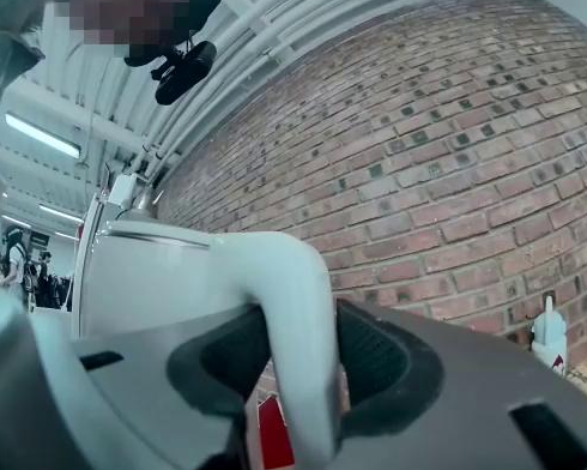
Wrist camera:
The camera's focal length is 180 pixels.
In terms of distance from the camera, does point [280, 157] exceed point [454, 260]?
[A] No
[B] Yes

B

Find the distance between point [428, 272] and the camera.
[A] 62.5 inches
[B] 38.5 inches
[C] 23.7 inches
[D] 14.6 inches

D

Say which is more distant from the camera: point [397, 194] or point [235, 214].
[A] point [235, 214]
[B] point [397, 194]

A

